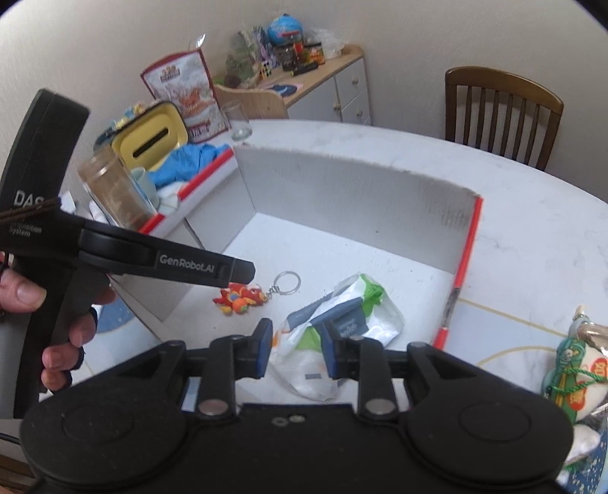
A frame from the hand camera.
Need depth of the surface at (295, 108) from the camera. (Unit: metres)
0.621 m

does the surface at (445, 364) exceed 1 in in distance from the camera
yes

